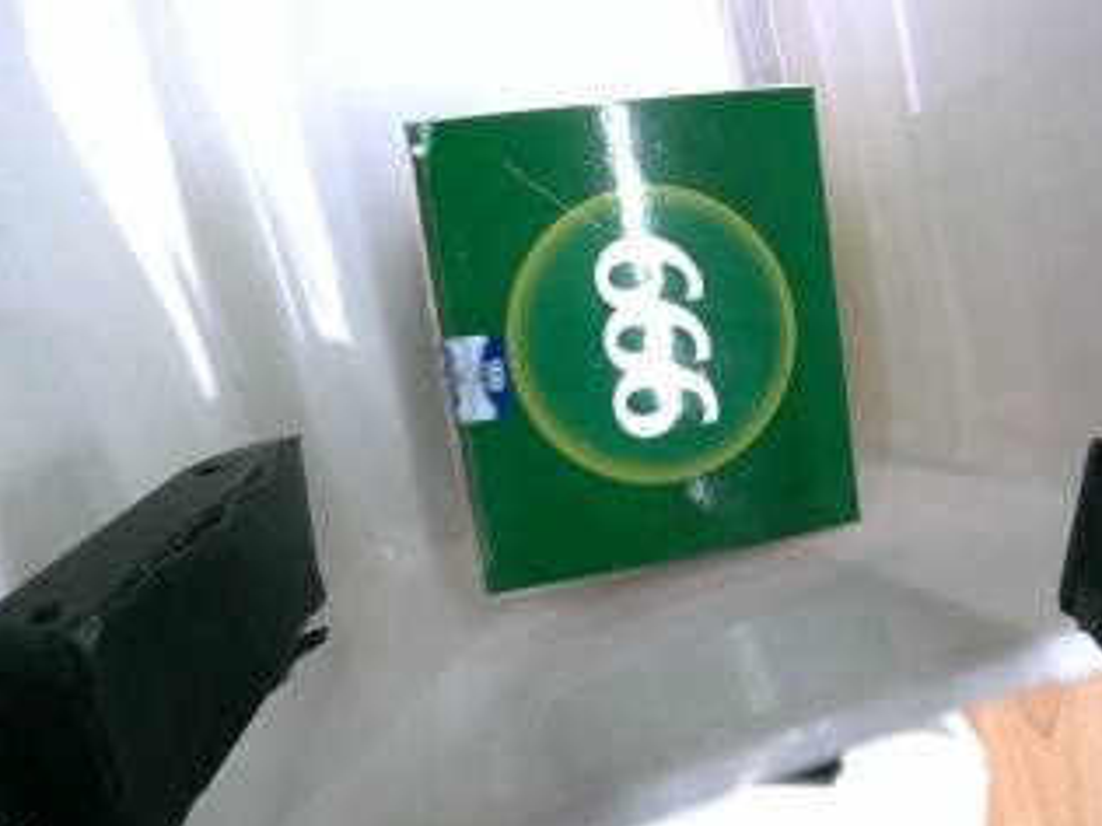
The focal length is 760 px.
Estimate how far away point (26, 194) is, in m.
0.188
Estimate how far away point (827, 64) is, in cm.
22.1
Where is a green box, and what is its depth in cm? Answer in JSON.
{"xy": [627, 246], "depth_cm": 13.8}
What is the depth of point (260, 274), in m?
0.199
